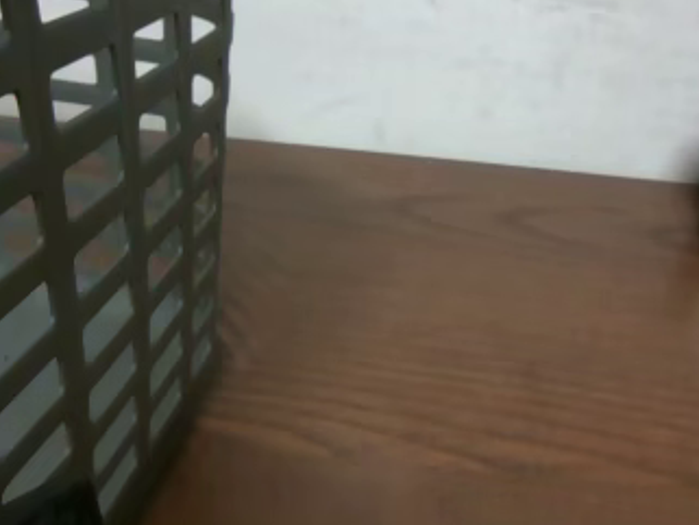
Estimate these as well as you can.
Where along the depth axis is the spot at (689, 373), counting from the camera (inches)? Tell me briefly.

14.6 inches.

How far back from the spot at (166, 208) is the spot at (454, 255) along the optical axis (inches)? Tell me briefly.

by 9.2 inches

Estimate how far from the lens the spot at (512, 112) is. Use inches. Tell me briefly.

Close to 23.1 inches.

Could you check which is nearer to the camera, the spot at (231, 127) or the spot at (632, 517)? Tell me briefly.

The spot at (632, 517), I think.

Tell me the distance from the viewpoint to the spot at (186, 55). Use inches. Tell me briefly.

9.0 inches.

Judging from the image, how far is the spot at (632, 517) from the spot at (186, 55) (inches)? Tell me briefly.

Best guess: 10.0 inches.

